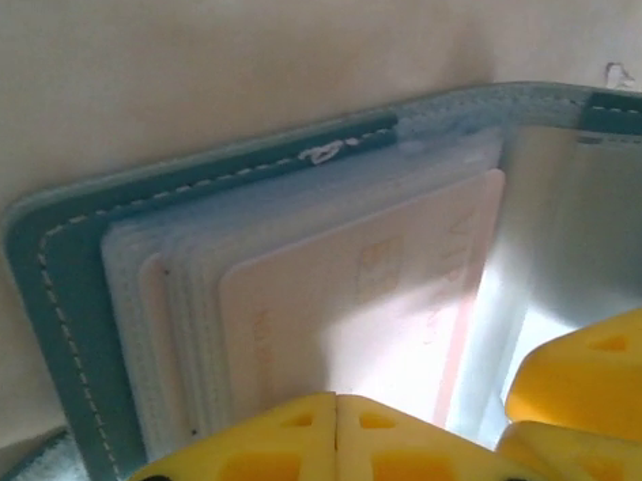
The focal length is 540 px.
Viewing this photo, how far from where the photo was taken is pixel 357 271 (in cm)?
8.2

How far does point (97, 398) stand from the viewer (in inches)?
3.02

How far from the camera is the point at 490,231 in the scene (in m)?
0.100

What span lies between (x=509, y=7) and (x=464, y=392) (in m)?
0.087

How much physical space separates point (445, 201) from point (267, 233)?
0.107 ft

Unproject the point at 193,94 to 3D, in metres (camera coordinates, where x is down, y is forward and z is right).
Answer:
(-0.018, 0.067, -0.016)

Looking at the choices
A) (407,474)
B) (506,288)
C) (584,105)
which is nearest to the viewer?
(407,474)

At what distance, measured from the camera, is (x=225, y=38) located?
0.216 feet

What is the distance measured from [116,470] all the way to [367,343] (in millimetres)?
45

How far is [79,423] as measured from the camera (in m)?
0.078

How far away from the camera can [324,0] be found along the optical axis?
7.1 cm

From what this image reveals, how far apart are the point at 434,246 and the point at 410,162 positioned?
0.054 feet

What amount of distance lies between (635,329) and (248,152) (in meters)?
0.068

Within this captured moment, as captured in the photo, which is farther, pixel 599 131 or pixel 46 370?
pixel 599 131

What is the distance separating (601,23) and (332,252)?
0.081 meters

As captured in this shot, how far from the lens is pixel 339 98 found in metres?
0.081

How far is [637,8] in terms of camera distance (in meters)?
0.114

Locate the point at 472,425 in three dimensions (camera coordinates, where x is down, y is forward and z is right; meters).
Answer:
(0.048, 0.140, 0.040)

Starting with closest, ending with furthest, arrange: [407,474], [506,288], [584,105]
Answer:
[407,474] < [584,105] < [506,288]

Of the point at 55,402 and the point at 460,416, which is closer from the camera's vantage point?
the point at 55,402

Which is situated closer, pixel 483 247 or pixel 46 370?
pixel 46 370

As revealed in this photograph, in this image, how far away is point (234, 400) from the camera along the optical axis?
3.21 inches

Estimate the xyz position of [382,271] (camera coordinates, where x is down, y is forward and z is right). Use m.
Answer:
(0.005, 0.086, 0.010)
